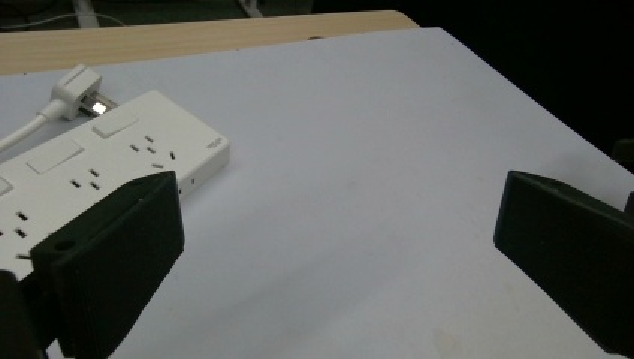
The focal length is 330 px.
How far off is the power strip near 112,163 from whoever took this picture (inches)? 8.7 in
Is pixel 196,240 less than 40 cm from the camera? yes
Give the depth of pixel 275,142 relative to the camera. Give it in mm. 303 mm
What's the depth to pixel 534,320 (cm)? 25.8 cm
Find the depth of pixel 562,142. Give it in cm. 44.8 cm
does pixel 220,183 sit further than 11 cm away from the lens yes
